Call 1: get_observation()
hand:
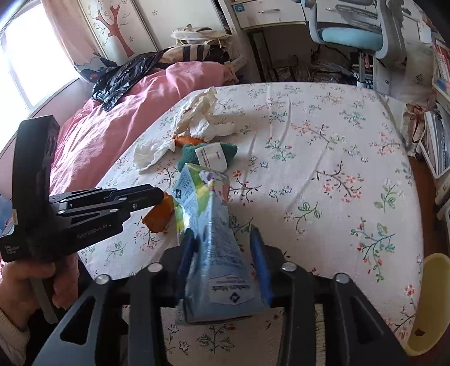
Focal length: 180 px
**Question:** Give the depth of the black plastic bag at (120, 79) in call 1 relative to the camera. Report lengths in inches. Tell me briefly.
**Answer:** The depth is 28.6 inches.

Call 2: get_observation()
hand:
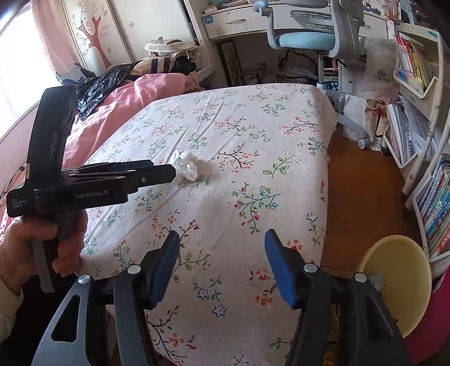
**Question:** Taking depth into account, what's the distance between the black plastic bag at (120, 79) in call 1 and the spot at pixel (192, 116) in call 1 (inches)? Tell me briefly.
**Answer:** ~32.7 inches

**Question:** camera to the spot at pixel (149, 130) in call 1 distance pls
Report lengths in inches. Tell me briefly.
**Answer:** The camera is 15.6 inches from the spot at pixel (149, 130) in call 1.

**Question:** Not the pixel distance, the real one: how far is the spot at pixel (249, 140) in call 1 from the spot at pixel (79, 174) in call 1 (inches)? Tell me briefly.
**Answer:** About 14.5 inches.

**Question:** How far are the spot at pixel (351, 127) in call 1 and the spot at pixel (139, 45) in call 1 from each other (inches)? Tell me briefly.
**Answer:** Approximately 62.6 inches.

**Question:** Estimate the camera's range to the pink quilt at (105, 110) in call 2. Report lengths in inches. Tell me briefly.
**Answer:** 20.4 inches from the camera.

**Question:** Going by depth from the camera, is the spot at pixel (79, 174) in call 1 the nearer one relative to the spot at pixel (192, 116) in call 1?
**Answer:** No.

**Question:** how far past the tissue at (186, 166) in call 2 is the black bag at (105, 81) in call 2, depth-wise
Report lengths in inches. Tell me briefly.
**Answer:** Roughly 21.8 inches farther from the camera.

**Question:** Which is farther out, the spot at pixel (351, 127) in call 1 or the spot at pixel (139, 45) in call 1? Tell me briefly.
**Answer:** I'd go with the spot at pixel (139, 45) in call 1.

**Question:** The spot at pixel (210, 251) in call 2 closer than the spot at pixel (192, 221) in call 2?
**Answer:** Yes.

